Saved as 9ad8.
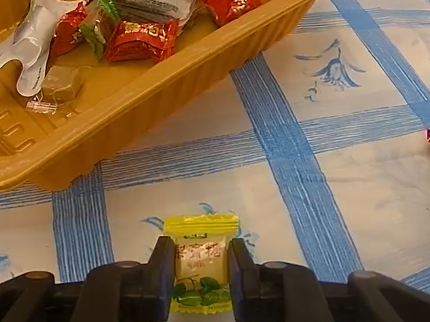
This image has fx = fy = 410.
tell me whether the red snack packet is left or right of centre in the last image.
left
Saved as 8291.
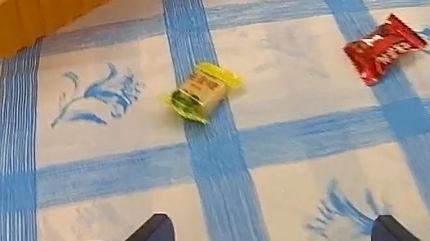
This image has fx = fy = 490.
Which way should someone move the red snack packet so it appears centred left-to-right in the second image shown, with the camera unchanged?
left
